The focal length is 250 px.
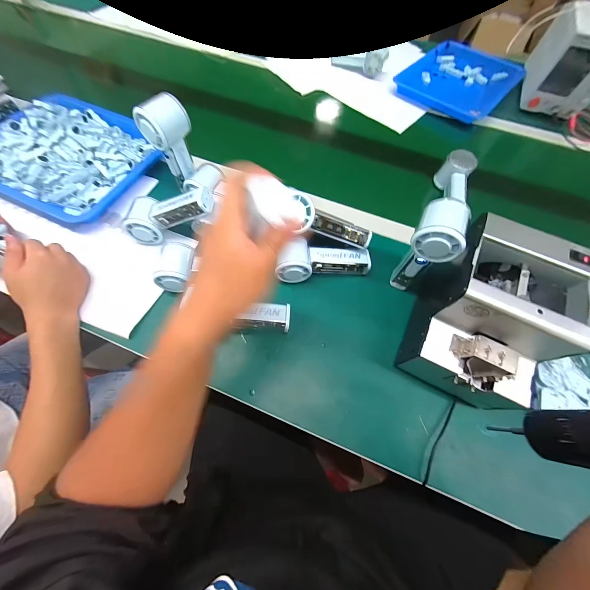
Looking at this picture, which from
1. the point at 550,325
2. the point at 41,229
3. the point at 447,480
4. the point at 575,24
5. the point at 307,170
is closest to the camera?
the point at 550,325

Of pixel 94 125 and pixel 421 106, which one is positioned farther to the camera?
pixel 421 106

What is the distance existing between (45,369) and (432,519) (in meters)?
0.678

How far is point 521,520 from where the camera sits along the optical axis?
289 mm

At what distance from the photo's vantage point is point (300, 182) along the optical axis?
101.3 cm

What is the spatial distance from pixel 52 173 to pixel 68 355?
0.349 m

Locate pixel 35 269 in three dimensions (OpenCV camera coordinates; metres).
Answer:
(-0.348, -0.035, 0.339)

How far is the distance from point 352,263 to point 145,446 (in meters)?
0.344

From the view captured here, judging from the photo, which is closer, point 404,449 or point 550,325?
point 550,325

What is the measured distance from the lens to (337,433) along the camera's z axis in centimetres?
33.6

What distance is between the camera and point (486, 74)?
683 mm

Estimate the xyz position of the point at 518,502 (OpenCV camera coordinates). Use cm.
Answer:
(26.3, 24.4, 29.6)

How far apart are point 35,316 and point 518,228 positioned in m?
0.605

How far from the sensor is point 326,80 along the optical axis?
2.210ft

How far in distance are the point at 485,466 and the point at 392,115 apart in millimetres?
728

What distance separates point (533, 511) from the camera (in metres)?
0.291

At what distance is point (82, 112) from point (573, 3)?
109.8 centimetres

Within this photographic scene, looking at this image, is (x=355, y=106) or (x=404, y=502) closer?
(x=404, y=502)

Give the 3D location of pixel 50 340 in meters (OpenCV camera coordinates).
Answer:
(-0.321, 0.059, 0.330)

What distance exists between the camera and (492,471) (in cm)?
31.2

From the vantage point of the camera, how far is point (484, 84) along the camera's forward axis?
0.675 metres

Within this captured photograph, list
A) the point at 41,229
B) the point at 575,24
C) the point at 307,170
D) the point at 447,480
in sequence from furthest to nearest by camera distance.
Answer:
the point at 307,170 > the point at 575,24 > the point at 41,229 > the point at 447,480

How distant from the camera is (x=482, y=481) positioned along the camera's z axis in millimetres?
309
